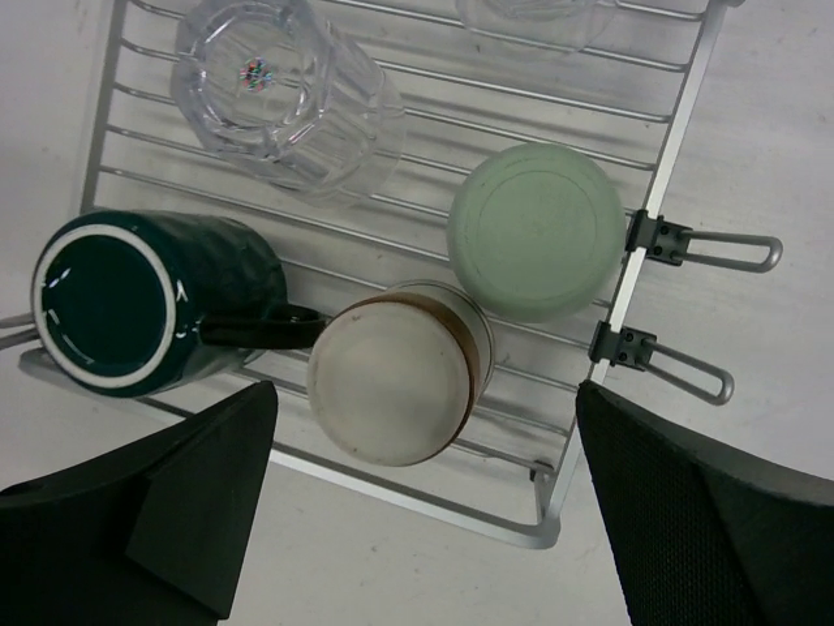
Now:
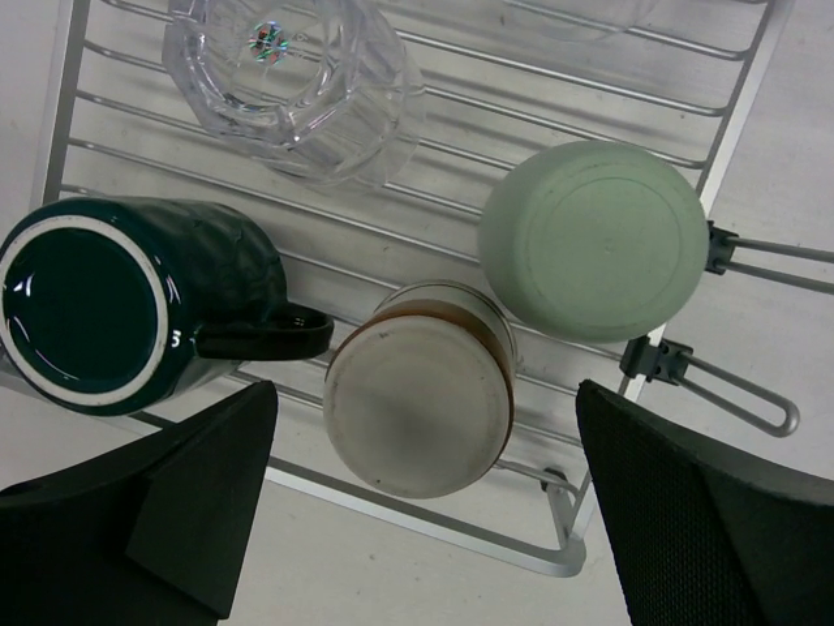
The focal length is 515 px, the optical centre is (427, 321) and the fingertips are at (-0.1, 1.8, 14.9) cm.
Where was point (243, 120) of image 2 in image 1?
[236, 139]
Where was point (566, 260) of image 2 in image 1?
[499, 242]
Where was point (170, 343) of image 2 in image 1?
[176, 334]
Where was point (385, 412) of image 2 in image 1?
[359, 387]
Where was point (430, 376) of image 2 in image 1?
[397, 353]
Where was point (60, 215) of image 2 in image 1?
[90, 224]
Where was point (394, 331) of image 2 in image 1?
[365, 315]
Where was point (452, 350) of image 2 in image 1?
[416, 330]
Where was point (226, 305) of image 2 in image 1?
[229, 305]
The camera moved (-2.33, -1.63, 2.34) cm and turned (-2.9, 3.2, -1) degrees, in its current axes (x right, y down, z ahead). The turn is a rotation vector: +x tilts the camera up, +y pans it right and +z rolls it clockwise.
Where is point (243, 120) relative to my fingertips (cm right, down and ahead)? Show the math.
Same point in image 1: (236, 139)
Lens distortion: small
With the camera's turn undone = (236, 139) rotated by (2.9, -3.2, 1) degrees = (202, 101)
Parallax in x = 202 - 243 = -41 px
Pixels from centre = 202 - 427 = -225 px
Depth = (focal length · move right - pixels from centre · move ahead) / parallax = (515 · (-2.33) - (-225) · 2.34) / (-41) = (-1199.95 - (-526.5)) / (-41) = -673.45 / (-41) = 16.4 cm
Right of the camera = (x - centre x) · depth / focal length = (243 - 427) · 16.4 / 515 = -5.9 cm
Down from the camera = (y - centre y) · depth / focal length = (120 - 321) · 16.4 / 515 = -6.4 cm
Offset = (right, down, depth) - fingertips = (-5.9, -6.4, 16.4) - (-0.1, 1.8, 14.9) = (-5.8, -8.2, 1.5) cm
Is that point where the fingertips would close? no
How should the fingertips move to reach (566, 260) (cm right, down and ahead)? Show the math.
Same point in image 1: (499, 242)
Lens distortion: small
With the camera's turn undone = (499, 242) rotated by (2.9, -3.2, 1) degrees = (472, 217)
Parallax in x = 472 - 566 = -94 px
Pixels from centre = 472 - 427 = 45 px
Depth = (focal length · move right - pixels from centre · move ahead) / parallax = (515 · (-2.33) - 45 · 2.34) / (-94) = (-1199.95 - 105.3) / (-94) = -1305.25 / (-94) = 13.9 cm
Right of the camera = (x - centre x) · depth / focal length = (566 - 427) · 13.9 / 515 = 3.8 cm
Down from the camera = (y - centre y) · depth / focal length = (260 - 321) · 13.9 / 515 = -1.6 cm
Offset = (right, down, depth) - fingertips = (3.8, -1.6, 13.9) - (-0.1, 1.8, 14.9) = (3.9, -3.4, -1.0) cm
Is that point where the fingertips would close? no
